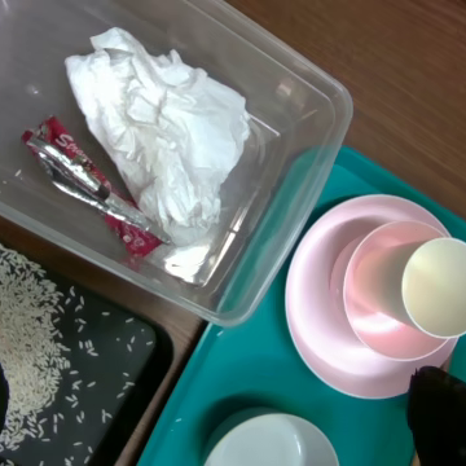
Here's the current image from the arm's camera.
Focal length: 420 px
Distance from the claw tips to the cup located at x=422, y=282 is estimated at 28.4 centimetres.
Right now, the red wrapper located at x=140, y=241 is 25.6 centimetres from the gripper tips.
I need to move sideways to line up with the pale-pink plate located at x=368, y=376, and the move is 14.9 centimetres right.
